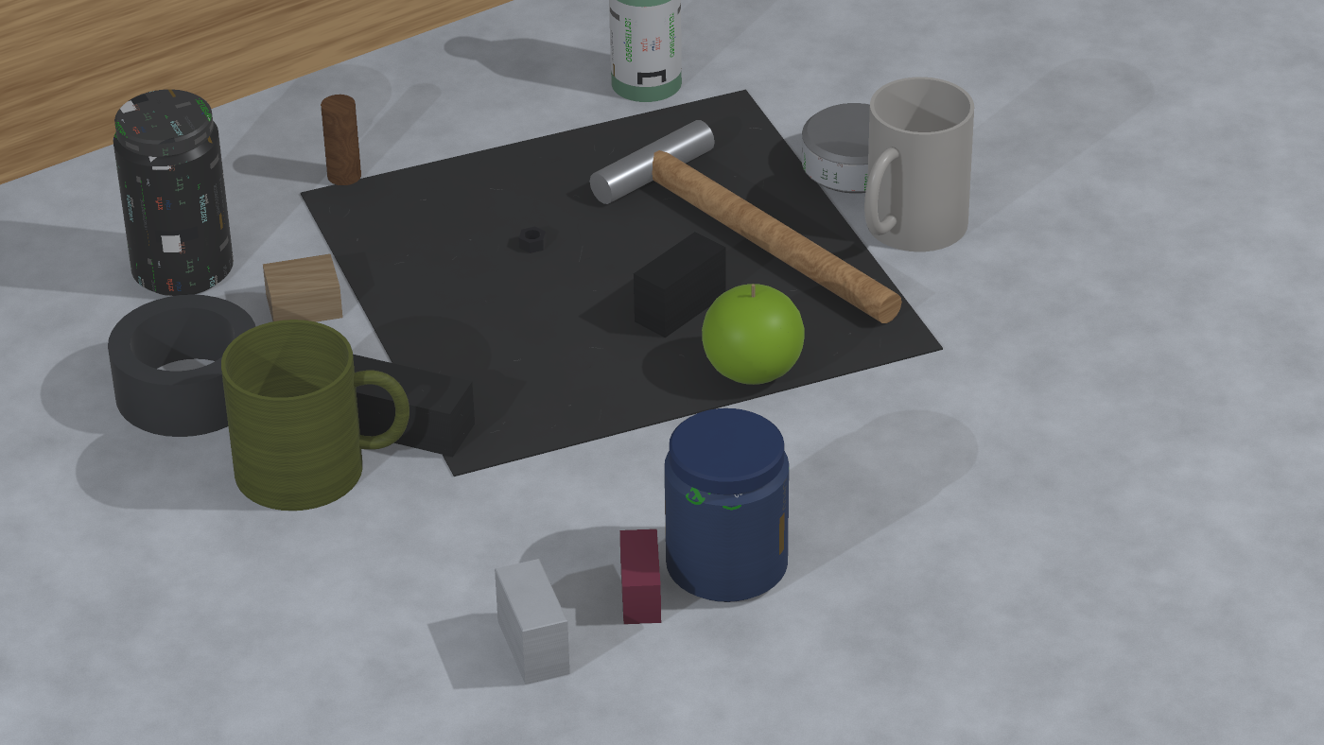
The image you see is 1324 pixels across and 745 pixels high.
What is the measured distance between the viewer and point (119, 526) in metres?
2.332

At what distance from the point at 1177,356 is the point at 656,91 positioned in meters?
0.524

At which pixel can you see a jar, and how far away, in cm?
[726, 505], 219.9 cm

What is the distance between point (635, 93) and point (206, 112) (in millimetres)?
413

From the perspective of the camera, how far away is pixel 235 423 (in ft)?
7.597

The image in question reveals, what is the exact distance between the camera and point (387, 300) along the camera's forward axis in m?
2.533

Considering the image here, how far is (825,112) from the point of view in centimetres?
266.5

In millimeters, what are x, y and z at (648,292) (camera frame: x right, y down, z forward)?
(-10, -60, 2478)

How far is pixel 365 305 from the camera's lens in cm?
252.8

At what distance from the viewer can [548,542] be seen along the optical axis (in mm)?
2312

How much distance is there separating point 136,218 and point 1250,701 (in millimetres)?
910

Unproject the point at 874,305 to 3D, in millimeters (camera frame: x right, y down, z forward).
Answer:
(159, -50, 2488)

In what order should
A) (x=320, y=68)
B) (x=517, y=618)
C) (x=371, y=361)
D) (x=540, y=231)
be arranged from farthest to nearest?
1. (x=320, y=68)
2. (x=540, y=231)
3. (x=371, y=361)
4. (x=517, y=618)

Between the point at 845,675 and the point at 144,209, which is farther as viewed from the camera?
the point at 144,209

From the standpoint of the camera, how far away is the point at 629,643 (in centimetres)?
223.0

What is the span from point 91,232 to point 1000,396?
2.399ft

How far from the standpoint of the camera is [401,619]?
2.251m

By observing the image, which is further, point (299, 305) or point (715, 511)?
point (299, 305)
